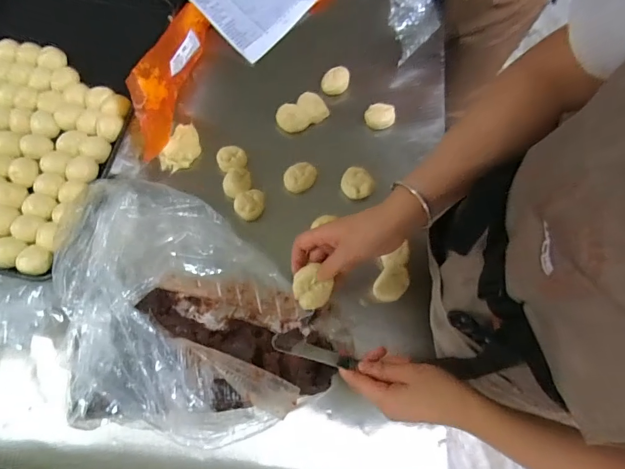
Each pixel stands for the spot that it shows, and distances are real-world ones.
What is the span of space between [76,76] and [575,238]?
78.6cm

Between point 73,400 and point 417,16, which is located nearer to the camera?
point 73,400

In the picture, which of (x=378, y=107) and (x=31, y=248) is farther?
(x=378, y=107)

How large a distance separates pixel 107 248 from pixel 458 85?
0.910 meters

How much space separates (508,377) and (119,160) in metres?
0.656

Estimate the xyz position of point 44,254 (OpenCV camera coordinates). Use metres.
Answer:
(-0.419, 0.031, 0.564)

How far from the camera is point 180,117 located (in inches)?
30.87

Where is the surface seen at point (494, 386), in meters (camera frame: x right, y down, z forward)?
(0.213, 0.181, 0.477)

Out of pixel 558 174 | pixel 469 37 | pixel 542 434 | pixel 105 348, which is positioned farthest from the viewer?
pixel 469 37

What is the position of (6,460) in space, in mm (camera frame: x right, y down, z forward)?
(-456, 335, 533)

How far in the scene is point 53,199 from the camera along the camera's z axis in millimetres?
599

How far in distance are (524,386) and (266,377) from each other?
0.305 m

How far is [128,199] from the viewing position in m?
0.553

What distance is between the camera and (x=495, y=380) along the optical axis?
46.7 cm

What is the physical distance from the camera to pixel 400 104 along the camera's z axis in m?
0.753

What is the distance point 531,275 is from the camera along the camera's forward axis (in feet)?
1.062

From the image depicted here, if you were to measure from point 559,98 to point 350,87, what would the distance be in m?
0.417

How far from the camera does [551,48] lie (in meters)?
0.408

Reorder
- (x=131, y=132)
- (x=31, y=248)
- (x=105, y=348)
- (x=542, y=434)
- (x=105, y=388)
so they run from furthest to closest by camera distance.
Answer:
(x=131, y=132)
(x=31, y=248)
(x=105, y=348)
(x=105, y=388)
(x=542, y=434)

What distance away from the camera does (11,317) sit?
520mm

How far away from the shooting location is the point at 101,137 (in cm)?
64.4

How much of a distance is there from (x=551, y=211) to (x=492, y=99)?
0.572 ft

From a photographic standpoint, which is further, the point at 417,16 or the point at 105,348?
the point at 417,16
